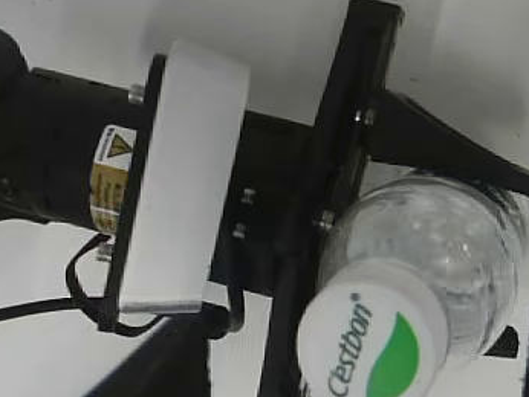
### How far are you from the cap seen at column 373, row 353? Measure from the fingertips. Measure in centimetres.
2.4 centimetres

